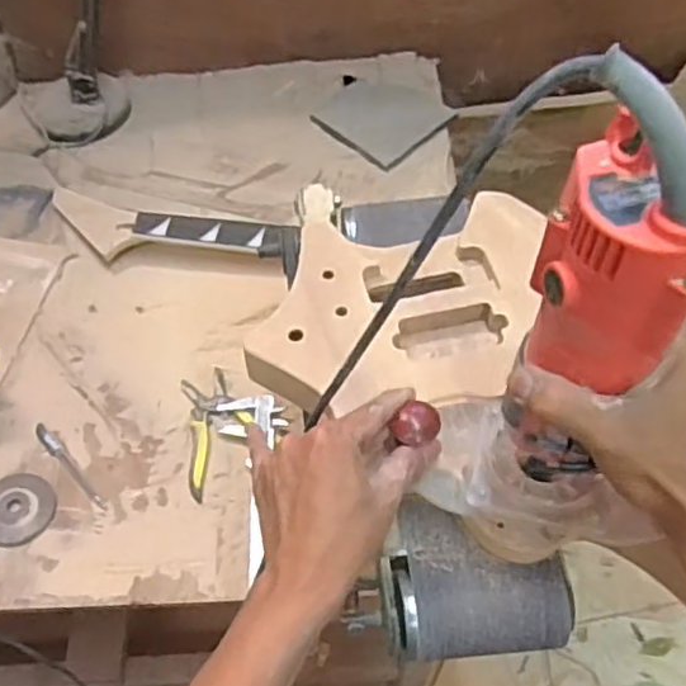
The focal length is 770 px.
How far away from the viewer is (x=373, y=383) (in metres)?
0.55

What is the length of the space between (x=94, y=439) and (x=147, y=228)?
11.68 inches

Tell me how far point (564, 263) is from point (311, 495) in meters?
0.19

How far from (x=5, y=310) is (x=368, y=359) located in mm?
630

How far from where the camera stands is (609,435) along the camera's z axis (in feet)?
1.24

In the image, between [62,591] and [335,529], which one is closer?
[335,529]

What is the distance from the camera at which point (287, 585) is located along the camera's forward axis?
406 millimetres

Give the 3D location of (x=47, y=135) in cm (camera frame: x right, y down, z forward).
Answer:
(-44.6, -29.2, 119.4)

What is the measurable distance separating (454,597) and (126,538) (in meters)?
0.44

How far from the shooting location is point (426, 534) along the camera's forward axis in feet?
1.69

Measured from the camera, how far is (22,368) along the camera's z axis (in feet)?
3.10

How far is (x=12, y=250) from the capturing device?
3.494ft

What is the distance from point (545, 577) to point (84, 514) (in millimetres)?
528

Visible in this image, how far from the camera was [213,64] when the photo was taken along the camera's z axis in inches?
51.39

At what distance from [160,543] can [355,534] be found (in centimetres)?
43.3

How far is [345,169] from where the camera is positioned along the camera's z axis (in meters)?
1.14

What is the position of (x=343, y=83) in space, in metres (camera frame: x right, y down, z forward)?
(-0.007, -0.378, 1.274)

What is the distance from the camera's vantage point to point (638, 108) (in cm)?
30.5

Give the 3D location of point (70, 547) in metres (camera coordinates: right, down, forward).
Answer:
(-0.297, 0.226, 0.787)
